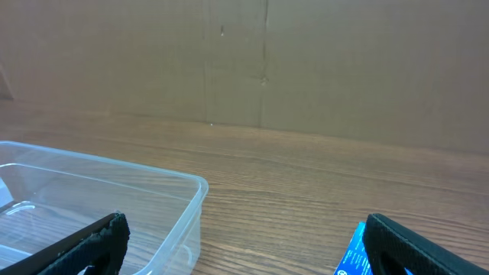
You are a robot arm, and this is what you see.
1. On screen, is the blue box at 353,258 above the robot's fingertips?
no
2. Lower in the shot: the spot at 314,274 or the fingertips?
the spot at 314,274
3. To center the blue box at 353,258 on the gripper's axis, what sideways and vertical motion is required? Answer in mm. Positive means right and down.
(120, 160)
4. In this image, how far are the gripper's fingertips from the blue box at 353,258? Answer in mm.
231
